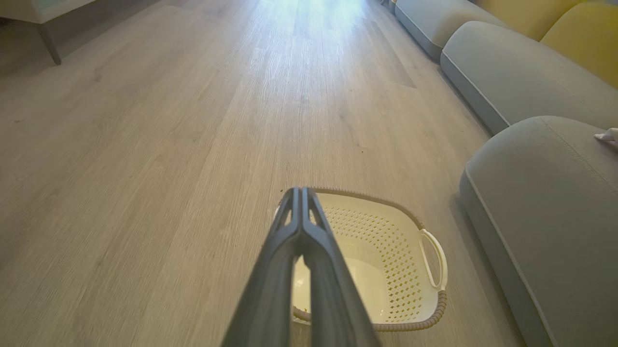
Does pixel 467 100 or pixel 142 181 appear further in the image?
pixel 467 100

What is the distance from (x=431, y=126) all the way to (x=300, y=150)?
0.691m

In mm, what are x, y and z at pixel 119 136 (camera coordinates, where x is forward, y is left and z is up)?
(646, 519, 81)

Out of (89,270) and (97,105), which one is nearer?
(89,270)

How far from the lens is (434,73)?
1587 millimetres

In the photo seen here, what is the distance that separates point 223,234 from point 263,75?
748 mm

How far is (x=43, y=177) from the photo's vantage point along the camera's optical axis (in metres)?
0.521

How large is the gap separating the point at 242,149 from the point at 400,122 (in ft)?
2.311

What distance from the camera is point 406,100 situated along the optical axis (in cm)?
120.9

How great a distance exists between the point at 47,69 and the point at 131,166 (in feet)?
1.866

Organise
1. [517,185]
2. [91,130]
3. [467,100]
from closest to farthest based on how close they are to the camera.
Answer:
[517,185] < [91,130] < [467,100]

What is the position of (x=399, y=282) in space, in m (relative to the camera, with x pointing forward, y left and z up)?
(0.483, -0.192, -0.242)

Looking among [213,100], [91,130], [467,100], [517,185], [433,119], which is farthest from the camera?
[467,100]

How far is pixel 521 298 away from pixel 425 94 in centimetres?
108.8

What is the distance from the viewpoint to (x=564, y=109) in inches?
32.33

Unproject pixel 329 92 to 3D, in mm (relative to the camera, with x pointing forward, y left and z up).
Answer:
(1072, -102, 335)

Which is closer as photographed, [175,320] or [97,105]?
[175,320]

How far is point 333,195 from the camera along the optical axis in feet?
1.566

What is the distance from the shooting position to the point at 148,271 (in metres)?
0.450

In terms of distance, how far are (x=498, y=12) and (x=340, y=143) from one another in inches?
82.51

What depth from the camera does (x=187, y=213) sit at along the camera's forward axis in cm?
54.5

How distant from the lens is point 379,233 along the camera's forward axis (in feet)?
1.745

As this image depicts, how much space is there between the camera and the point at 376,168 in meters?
0.793
